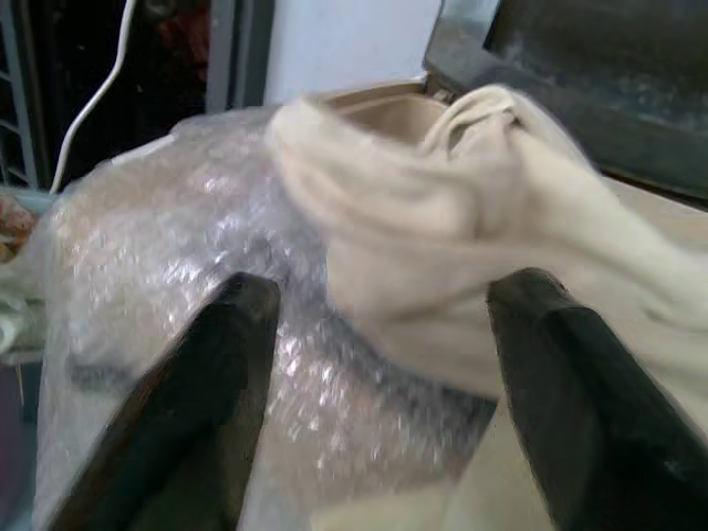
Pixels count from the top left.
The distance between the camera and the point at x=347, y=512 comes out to 6 in.
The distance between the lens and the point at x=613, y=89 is 16 in.
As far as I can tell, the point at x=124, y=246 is 8 in from the camera.
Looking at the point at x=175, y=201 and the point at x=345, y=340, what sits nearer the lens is the point at x=345, y=340.
